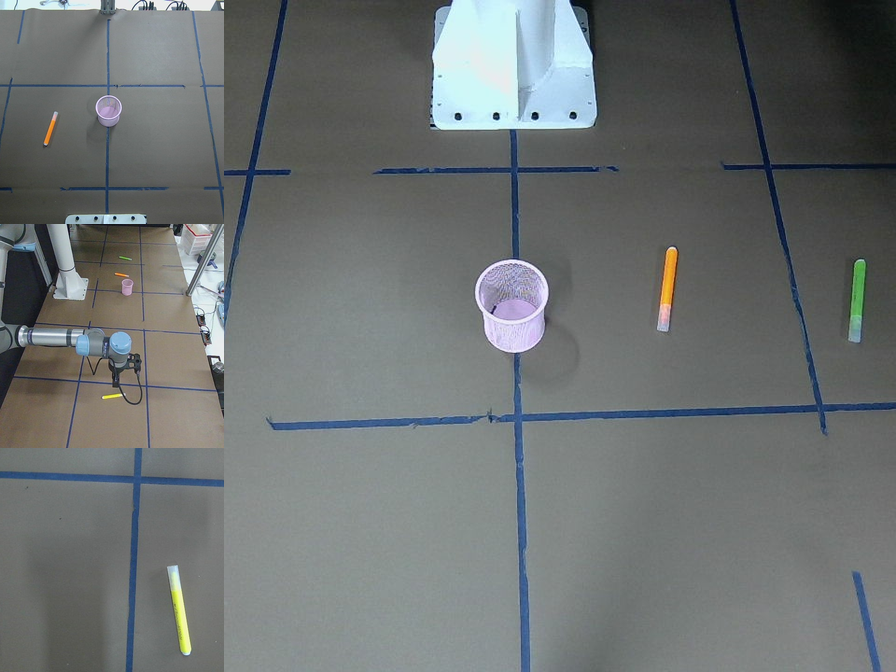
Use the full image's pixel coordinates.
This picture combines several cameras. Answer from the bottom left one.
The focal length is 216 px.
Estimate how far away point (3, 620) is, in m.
0.324
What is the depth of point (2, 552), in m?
0.319
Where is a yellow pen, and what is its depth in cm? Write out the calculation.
Location: (179, 609)
Edges: (172, 566), (186, 655)
Apparent span = sqrt((186 - 172)**2 + (655 - 566)**2) = 90 px
Physical span ~ 13.5 cm
Depth = focal length * physical span / apparent span = 216 * 13.5 / 90 = 32.4 cm
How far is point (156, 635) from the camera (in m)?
0.328
